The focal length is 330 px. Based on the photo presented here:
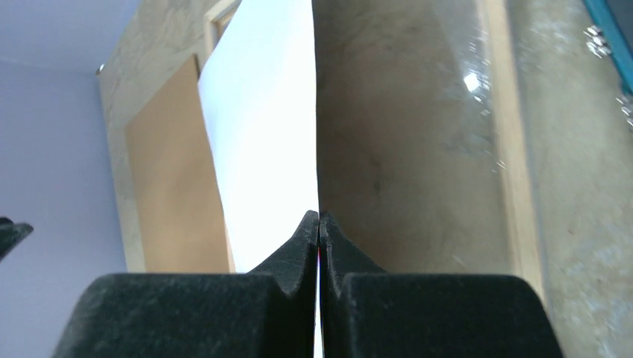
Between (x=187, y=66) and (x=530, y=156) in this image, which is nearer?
(x=530, y=156)

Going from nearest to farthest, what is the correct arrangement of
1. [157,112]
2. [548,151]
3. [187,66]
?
[548,151] → [187,66] → [157,112]

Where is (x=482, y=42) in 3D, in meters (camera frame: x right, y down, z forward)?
(0.112, -0.099, 0.224)

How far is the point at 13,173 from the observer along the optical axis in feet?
2.16

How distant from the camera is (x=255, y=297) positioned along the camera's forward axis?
0.109 feet

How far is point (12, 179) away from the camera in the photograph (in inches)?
25.73

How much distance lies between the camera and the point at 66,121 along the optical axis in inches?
29.51

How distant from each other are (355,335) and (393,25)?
284 millimetres

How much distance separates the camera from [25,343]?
1.979 feet

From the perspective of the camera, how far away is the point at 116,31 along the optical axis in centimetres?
68.9

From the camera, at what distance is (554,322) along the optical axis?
0.20 metres

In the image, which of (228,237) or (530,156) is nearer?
(530,156)

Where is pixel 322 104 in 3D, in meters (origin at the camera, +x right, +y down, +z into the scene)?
(-0.001, -0.080, 0.322)

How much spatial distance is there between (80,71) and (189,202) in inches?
22.82

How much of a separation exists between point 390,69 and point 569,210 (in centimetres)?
16.6

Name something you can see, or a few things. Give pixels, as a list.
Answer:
- glossy clear sheet (404,134)

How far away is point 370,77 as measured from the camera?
0.28m

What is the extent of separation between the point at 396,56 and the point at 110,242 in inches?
30.29
